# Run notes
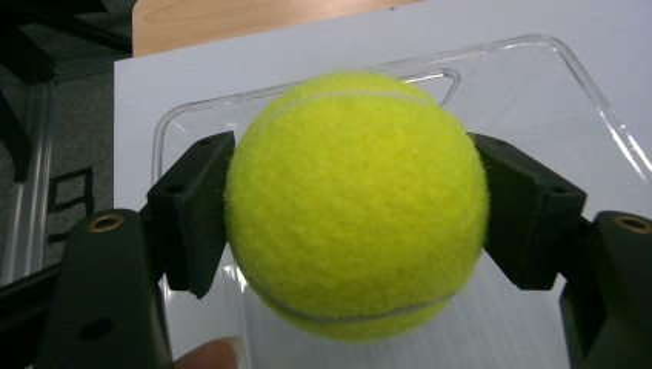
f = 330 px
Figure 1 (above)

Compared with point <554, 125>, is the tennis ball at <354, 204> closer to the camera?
yes
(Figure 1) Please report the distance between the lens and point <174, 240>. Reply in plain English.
About 0.08 m from the camera.
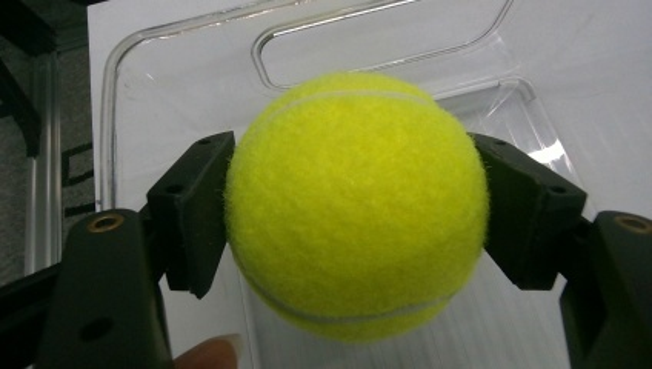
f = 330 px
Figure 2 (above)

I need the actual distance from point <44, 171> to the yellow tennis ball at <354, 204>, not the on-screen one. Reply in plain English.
Somewhere around 1.16 m.
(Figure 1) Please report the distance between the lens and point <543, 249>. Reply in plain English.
0.08 m.
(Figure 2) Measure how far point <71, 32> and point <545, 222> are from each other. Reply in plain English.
I'd say 1.42 m.
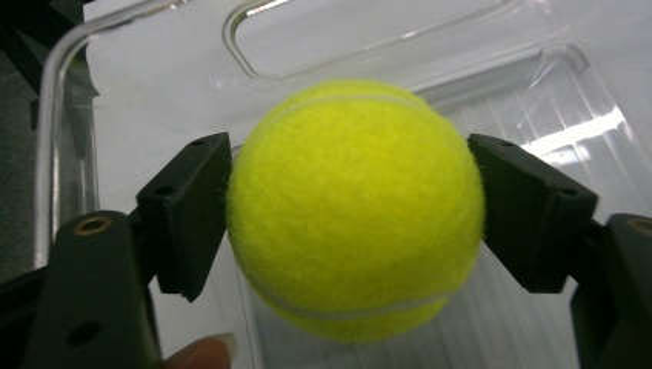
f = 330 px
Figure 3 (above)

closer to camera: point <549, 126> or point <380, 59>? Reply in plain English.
The closer one is point <549, 126>.
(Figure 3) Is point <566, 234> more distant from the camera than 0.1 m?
no
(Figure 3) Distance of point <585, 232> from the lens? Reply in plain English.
Roughly 0.07 m from the viewpoint.
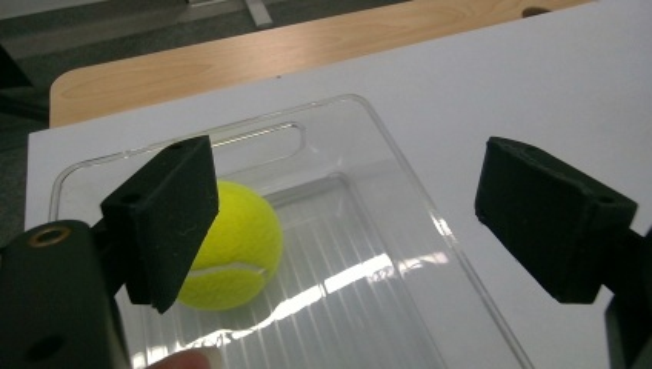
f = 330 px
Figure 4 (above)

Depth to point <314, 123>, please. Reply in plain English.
About 0.20 m.
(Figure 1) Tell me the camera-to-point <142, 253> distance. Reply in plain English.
It's roughly 0.07 m from the lens.
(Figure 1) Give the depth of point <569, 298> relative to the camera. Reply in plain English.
About 0.07 m.
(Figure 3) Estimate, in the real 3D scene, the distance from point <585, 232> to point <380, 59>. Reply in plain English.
Around 0.10 m.
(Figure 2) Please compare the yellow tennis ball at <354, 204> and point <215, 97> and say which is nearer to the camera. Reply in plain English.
It looks like the yellow tennis ball at <354, 204> is nearer.
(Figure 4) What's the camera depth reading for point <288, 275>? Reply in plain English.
Around 0.21 m.
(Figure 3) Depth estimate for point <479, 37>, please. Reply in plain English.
Looks like 0.14 m.
